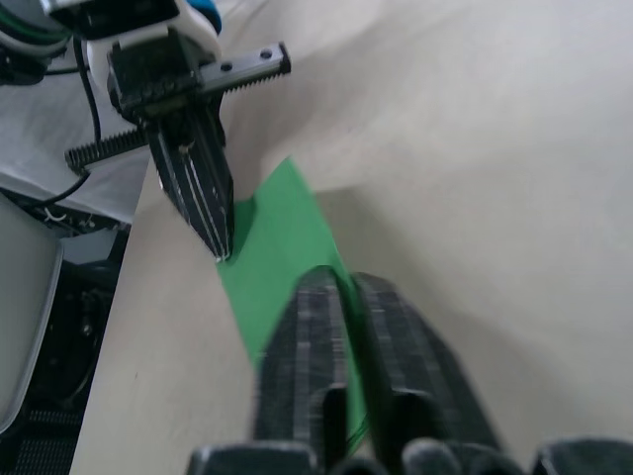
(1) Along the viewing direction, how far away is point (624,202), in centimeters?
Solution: about 8.7 cm
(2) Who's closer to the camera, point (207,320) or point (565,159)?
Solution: point (565,159)
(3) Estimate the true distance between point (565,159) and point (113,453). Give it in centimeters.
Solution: about 21.3 cm
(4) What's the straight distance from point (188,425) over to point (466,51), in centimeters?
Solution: about 17.4 cm
